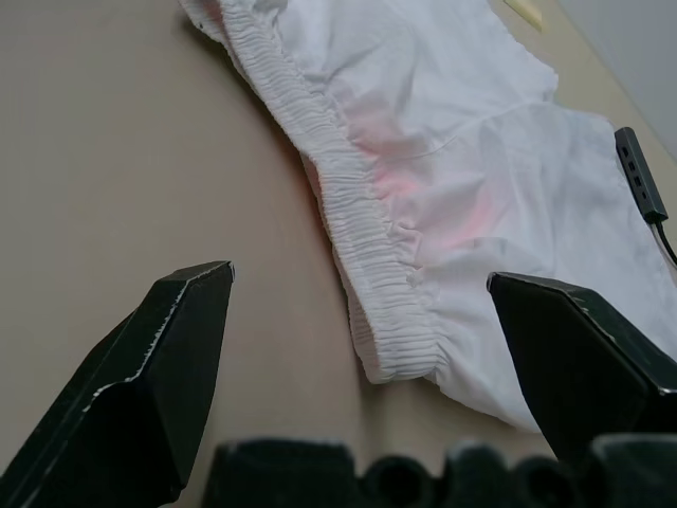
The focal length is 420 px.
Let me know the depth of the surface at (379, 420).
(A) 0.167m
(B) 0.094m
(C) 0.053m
A
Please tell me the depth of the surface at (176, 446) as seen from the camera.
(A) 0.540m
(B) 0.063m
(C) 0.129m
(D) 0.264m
B
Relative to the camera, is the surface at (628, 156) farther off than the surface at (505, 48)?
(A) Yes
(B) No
A
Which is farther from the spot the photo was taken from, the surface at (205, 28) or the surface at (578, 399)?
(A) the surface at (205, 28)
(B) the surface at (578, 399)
A
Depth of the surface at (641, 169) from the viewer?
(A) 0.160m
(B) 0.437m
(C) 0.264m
B
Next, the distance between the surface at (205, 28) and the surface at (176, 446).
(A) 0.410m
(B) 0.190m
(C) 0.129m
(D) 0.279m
B
